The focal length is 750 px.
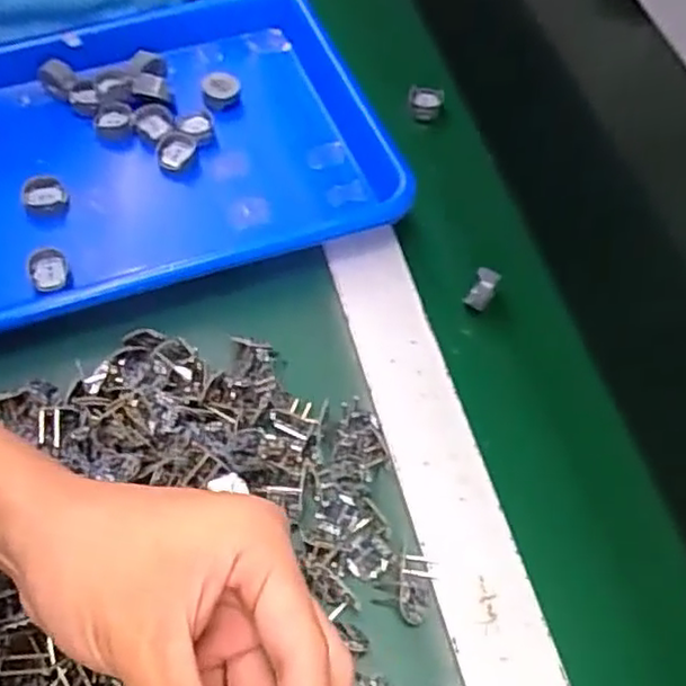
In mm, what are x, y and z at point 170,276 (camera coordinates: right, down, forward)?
(-104, -40, 447)

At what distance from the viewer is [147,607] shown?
0.684ft

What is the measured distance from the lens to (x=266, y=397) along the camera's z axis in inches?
16.53

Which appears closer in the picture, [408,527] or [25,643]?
[25,643]

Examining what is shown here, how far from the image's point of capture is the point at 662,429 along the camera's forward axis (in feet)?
3.057

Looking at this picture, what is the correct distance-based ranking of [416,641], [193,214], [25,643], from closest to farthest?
[25,643], [416,641], [193,214]

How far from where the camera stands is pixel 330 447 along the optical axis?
16.33 inches

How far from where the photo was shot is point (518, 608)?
0.380m

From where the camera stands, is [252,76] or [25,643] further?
[252,76]

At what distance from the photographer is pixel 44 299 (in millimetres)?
434

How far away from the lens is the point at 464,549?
15.53 inches

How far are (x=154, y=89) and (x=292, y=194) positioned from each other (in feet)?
0.394

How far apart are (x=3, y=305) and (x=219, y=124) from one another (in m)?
0.200

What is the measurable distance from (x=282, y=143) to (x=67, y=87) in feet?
0.518

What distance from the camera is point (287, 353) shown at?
45.4 centimetres

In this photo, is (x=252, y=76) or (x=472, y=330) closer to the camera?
(x=472, y=330)

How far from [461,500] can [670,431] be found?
609mm

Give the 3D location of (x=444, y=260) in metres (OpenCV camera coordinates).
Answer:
(0.067, -0.054, 0.511)

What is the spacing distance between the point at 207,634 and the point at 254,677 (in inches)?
0.80

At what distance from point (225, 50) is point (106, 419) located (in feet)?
1.100

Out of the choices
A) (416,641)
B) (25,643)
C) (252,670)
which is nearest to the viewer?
(252,670)

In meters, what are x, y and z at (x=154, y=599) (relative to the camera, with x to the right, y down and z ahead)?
(-0.055, 0.075, 0.210)

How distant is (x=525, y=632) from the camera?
37.4cm
